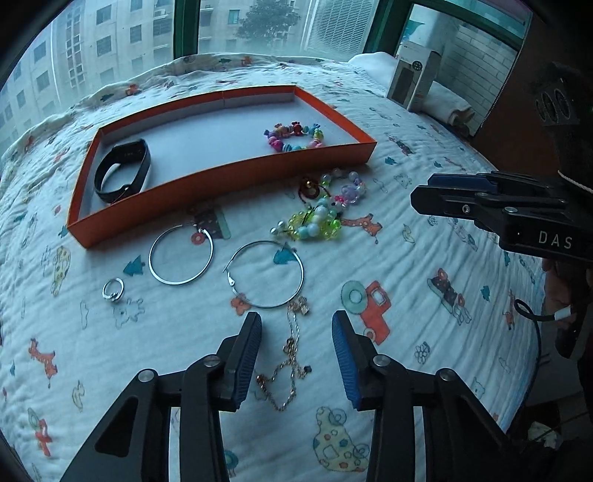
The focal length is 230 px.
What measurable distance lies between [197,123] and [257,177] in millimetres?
152

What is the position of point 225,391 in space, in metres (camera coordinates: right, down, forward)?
(-0.024, 0.044, 0.064)

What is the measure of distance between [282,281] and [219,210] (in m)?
0.08

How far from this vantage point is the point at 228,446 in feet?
0.28

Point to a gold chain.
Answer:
(292, 356)

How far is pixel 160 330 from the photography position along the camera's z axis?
11.4cm

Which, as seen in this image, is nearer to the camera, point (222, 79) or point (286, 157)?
point (286, 157)

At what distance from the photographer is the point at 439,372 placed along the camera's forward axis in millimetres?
67

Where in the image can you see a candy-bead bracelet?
(294,137)

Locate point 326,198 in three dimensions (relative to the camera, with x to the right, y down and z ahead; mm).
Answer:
(24, -48, 180)

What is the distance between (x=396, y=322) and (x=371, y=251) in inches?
2.26

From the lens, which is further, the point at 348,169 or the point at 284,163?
the point at 348,169

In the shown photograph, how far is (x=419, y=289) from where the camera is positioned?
0.16m

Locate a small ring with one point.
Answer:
(112, 289)

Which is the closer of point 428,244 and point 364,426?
point 364,426

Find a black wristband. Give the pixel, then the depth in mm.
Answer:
[122,171], 176 mm

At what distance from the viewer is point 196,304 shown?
0.13 meters

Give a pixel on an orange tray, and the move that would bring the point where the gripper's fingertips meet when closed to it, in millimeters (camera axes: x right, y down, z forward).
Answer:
(222,185), offset (-59, -91, 36)

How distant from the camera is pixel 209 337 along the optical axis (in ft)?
0.39

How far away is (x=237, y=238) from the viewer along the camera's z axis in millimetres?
156

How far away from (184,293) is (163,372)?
0.171ft

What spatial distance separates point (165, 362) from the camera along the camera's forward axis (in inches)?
4.14
